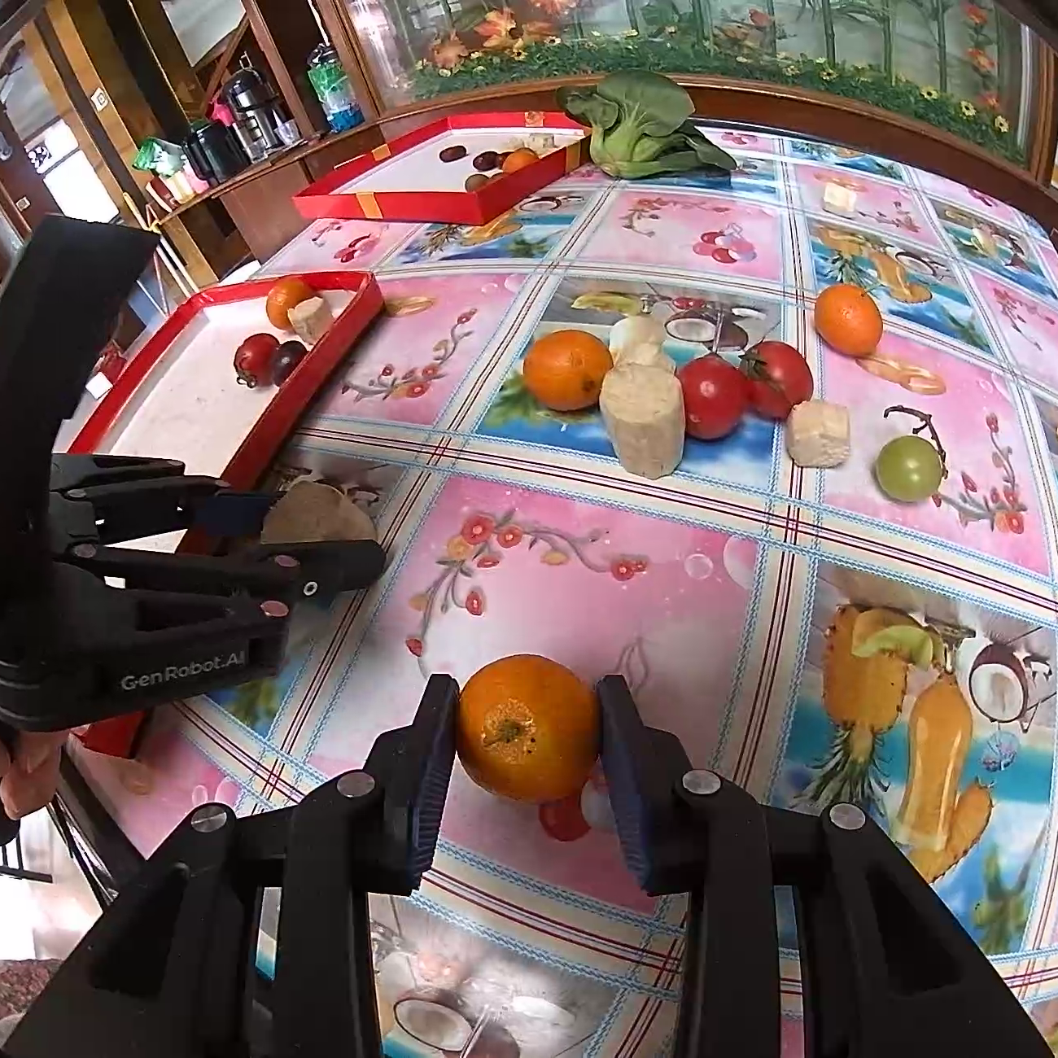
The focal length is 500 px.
Q1. Can you tell how far the orange is from the camera? No need to be exact.
A1. Roughly 10 centimetres

Q2. Next: the green round fruit or the lone tangerine, which is closer to the camera?
A2. The green round fruit

Q3. How wide must the gripper open to fit around the orange? No need to be exact.
A3. Roughly 3 centimetres

